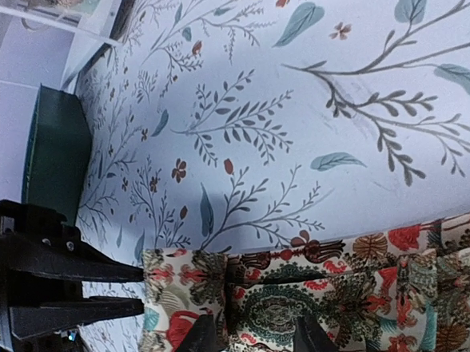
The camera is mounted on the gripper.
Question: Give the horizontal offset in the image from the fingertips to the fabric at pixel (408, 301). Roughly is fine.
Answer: Probably 2 in right.

